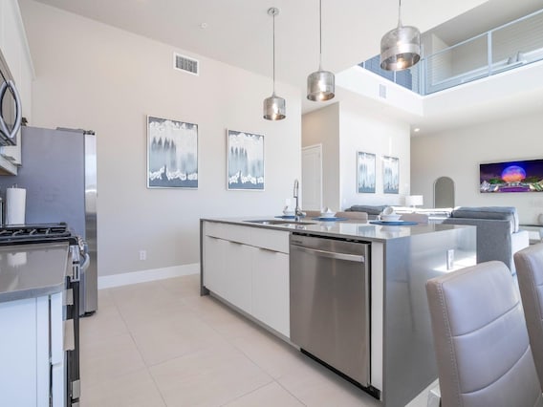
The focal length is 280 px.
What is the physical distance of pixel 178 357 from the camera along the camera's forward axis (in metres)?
1.99

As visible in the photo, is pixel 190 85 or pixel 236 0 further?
pixel 190 85

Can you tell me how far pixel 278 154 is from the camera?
5.30m

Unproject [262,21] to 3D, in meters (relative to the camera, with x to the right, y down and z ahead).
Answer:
(-0.12, -2.29, 3.55)

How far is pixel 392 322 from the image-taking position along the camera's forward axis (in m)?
1.45

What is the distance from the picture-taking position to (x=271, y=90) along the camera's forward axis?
16.9 ft

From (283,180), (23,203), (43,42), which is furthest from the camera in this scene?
(283,180)

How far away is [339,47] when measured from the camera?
4.22m

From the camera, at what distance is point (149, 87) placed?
3.83m

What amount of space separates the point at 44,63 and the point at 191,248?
2892mm

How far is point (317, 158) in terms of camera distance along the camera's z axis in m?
6.72

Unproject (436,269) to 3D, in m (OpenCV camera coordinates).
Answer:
(0.98, 0.40, 1.74)

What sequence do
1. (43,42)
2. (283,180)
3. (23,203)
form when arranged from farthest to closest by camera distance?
(283,180)
(43,42)
(23,203)

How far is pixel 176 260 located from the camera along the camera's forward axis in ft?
13.4

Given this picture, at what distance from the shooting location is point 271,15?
3.44 metres

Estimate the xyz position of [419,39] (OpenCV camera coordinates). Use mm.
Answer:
(1117, -1246, 2200)

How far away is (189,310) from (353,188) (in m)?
4.82

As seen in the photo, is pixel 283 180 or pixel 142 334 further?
pixel 283 180

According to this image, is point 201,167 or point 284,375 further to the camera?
point 201,167

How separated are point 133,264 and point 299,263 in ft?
8.98

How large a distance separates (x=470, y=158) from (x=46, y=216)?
9.44m

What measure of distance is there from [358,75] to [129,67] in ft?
14.1

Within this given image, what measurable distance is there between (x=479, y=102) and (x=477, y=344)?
7229mm
